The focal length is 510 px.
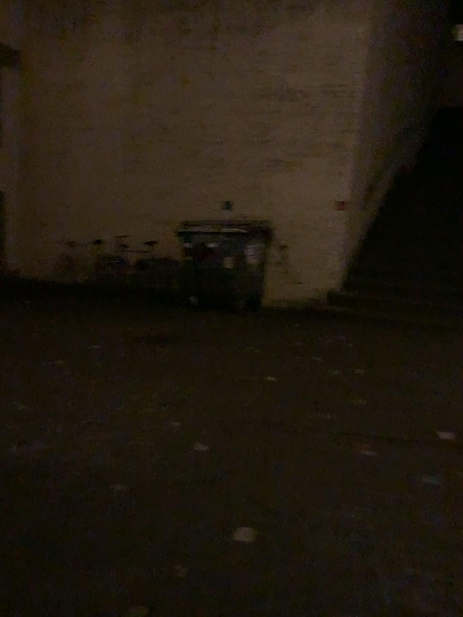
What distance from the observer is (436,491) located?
2.77m

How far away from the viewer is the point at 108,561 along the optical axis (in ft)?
6.76

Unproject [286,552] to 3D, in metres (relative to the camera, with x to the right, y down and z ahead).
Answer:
(0.24, 1.07, 2.18)

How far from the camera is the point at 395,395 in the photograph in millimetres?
4262

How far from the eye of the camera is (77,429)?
3395 millimetres

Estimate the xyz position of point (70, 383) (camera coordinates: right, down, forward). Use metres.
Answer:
(-1.34, 0.68, 4.28)

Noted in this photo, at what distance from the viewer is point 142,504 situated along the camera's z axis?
2506mm

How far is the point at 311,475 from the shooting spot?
291 cm

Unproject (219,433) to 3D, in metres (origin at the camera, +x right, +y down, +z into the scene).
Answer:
(-0.07, 0.89, 3.45)

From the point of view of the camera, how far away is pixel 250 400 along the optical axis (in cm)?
412

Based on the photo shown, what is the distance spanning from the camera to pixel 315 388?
14.5ft

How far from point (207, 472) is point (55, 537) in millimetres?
915

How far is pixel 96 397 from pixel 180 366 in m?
1.05

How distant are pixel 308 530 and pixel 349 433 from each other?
128 cm

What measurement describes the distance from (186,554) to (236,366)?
2.83 meters

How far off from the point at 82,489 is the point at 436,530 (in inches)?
68.7

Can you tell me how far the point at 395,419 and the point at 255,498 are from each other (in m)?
1.63

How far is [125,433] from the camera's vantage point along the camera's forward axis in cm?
336
